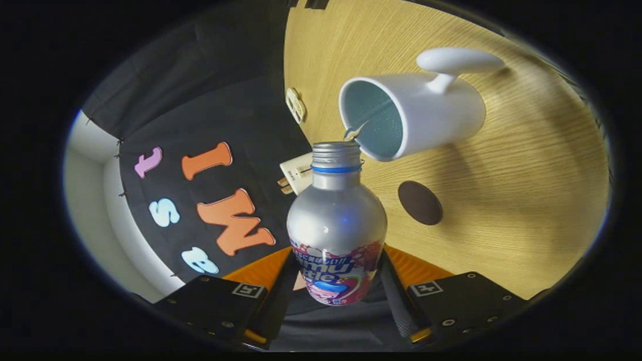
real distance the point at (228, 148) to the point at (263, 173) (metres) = 0.18
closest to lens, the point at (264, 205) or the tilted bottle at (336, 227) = tilted bottle at (336, 227)
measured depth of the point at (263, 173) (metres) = 0.71
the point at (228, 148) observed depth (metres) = 0.67
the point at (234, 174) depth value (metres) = 0.68
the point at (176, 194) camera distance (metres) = 0.63
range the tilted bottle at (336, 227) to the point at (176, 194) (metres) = 0.82
